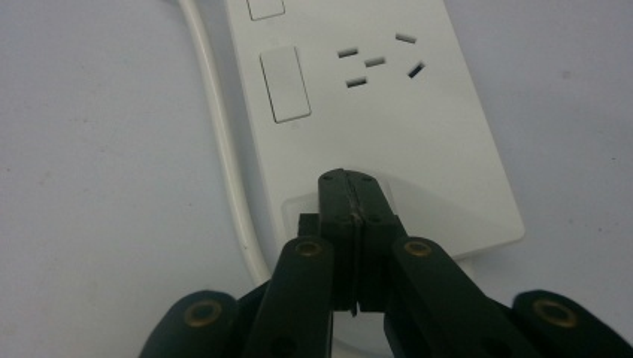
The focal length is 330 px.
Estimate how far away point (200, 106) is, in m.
0.148
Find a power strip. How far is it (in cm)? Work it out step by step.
Pixel: (373, 112)
Opposite edges: (254, 147), (479, 101)
Apparent size = sqrt((479 - 254)**2 + (147 - 101)**2) = 230 px
Actual size ~ 8.4 cm
Distance = focal length * actual size / apparent size = 330 * 8.4 / 230 = 12.1 cm
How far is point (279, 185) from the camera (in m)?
0.114
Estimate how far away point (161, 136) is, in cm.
14.6
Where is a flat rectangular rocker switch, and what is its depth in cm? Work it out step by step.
Pixel: (284, 84)
Opposite edges: (267, 87), (302, 79)
Apparent size = sqrt((302 - 267)**2 + (87 - 79)**2) = 36 px
Actual size ~ 1.3 cm
Distance = focal length * actual size / apparent size = 330 * 1.3 / 36 = 11.9 cm
